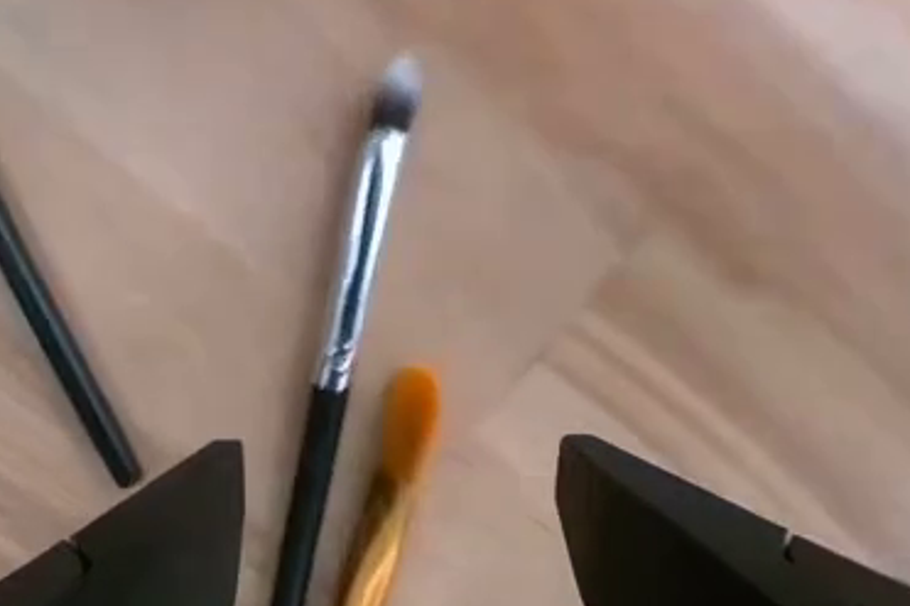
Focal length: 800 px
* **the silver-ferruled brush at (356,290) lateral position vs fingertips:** left: 0.8 centimeters
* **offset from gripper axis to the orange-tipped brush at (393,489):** left: 0.1 centimeters and down: 1.8 centimeters
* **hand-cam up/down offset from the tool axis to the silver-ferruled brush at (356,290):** up: 1.6 centimeters
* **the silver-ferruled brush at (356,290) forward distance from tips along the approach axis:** 2.8 centimeters
